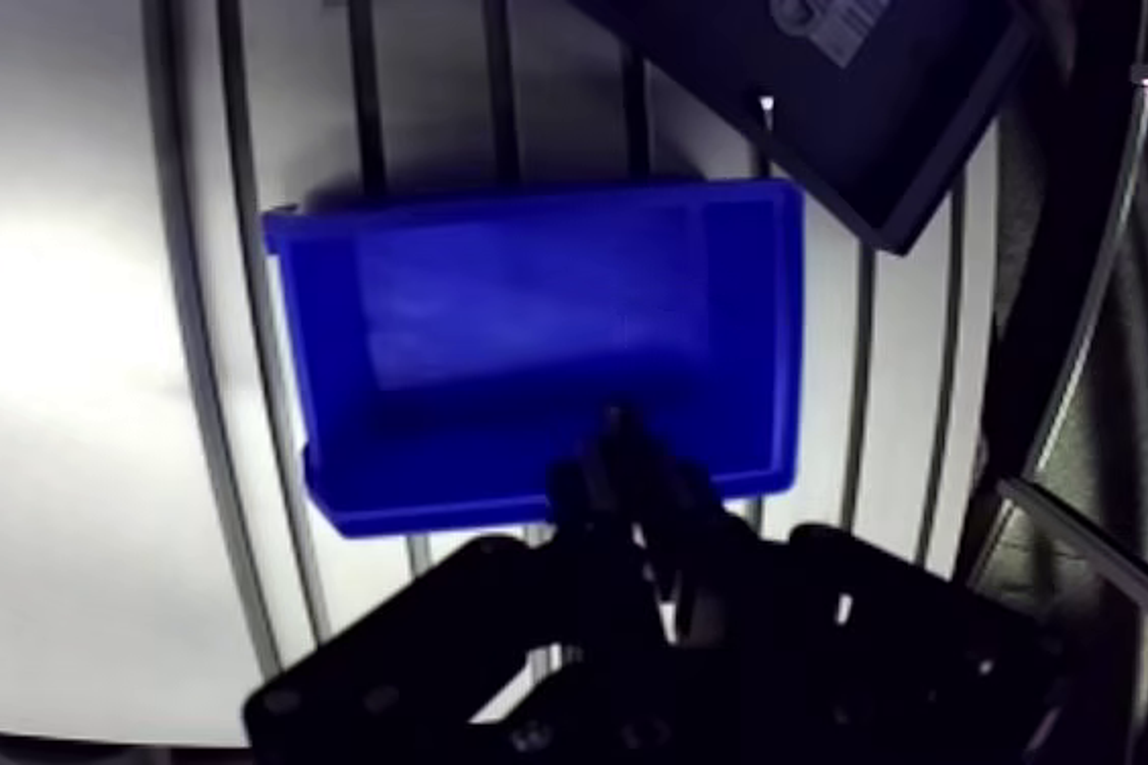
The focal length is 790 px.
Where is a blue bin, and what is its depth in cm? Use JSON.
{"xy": [522, 326], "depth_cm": 30.1}
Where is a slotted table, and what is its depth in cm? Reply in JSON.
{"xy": [11, 306], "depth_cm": 27.6}
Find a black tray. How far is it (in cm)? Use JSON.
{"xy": [845, 104], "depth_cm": 27.2}
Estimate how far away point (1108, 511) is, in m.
1.46
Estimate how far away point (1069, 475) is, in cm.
142.0
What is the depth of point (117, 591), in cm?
32.0
